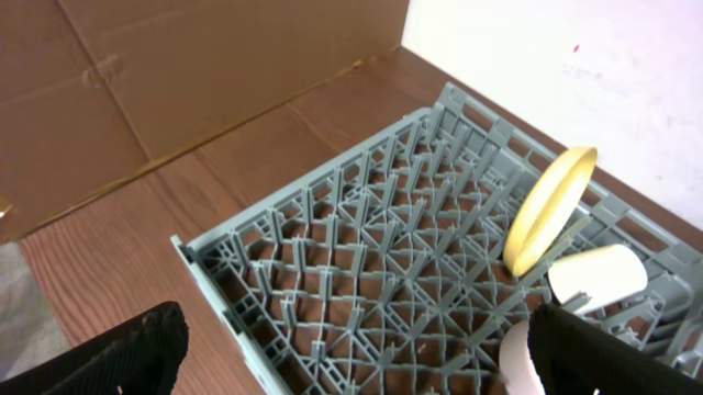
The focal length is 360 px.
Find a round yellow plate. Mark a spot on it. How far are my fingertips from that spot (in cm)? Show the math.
Where the fingertips would meet: at (350, 324), depth ≈ 9.5 cm
Round yellow plate: at (553, 199), depth ≈ 42.1 cm
Forward = object depth - fingertip depth = 42.1 - 9.5 = 32.6 cm
Right of the fingertips ≈ 23.7 cm
Down from the fingertips ≈ -3.2 cm
Distance = √(forward² + right² + down²) = √(32.6² + 23.7² + (-3.2)²) = 40.4 cm
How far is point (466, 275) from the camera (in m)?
0.494
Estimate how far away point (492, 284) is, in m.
0.488
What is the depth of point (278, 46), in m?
0.607
